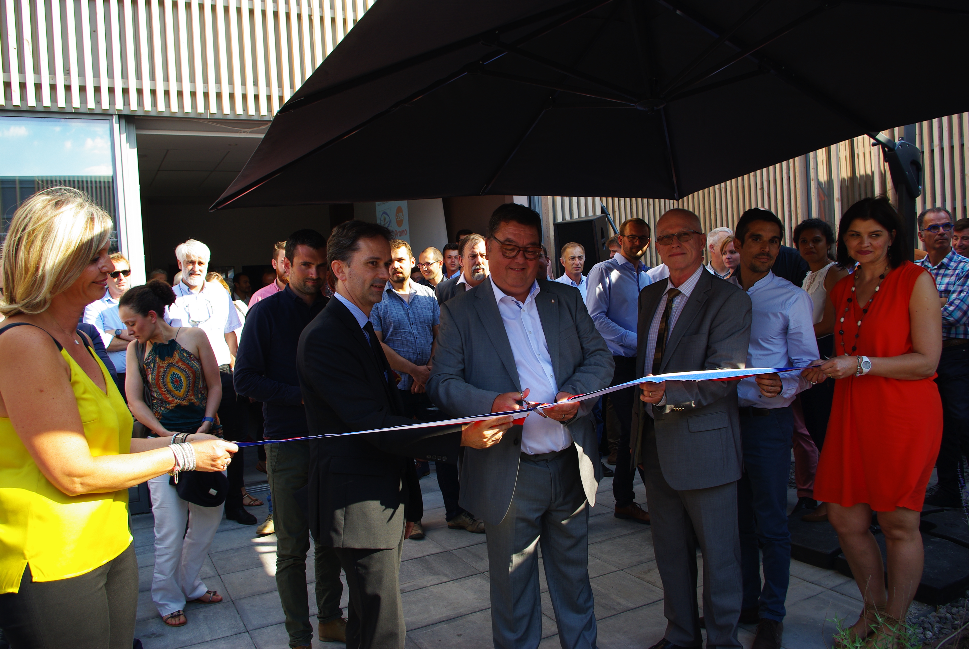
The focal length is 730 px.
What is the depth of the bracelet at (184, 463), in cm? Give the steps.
Opposite edges: (176, 443), (176, 484)
Physical size ~ 8.6 cm
Apparent size = 484 - 443 = 41 px
Depth = focal length * physical size / apparent size = 730 * 8.6 / 41 = 153.1 cm
